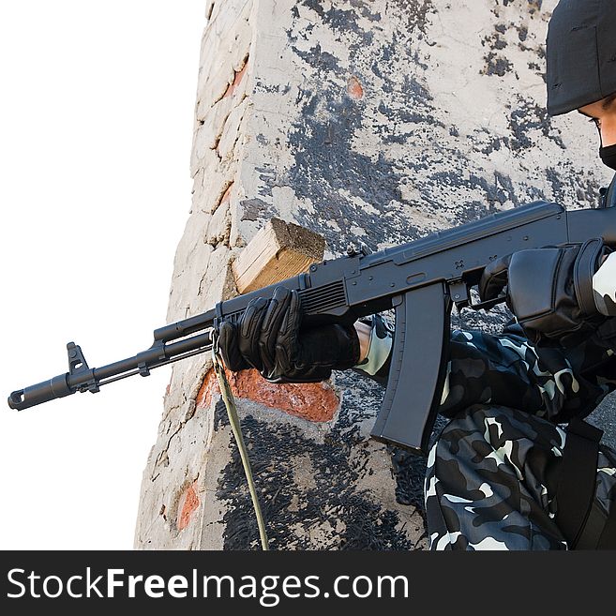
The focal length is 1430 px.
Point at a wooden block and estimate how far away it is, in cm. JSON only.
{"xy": [277, 255], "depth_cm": 162.0}
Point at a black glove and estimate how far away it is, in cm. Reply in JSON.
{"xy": [286, 341], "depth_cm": 158.6}
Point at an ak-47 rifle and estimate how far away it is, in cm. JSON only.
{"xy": [436, 288], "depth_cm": 161.9}
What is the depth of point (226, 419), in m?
1.661
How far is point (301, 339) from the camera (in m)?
1.610
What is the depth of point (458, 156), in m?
2.014
